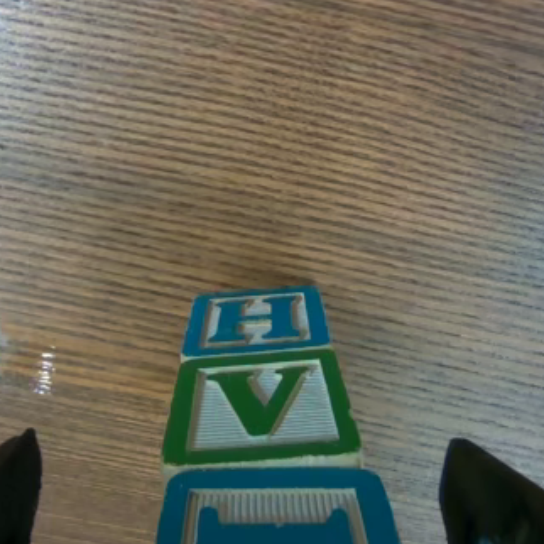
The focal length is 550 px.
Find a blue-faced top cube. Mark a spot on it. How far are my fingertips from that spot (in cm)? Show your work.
Where the fingertips would meet: pixel (238, 464), depth: about 9.5 cm
Blue-faced top cube: pixel (242, 321), depth: about 11.6 cm
Ahead = object depth - fingertip depth = 11.6 - 9.5 = 2.1 cm
Right of the fingertips: about 0.1 cm
Down from the fingertips: about -2.2 cm
Total distance = sqrt(ahead^2 + right^2 + down^2) = sqrt(2.1^2 + 0.1^2 + (-2.2)^2) = 3.0 cm
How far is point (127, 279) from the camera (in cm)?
13.3
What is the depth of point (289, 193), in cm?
12.5
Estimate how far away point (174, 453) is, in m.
0.08
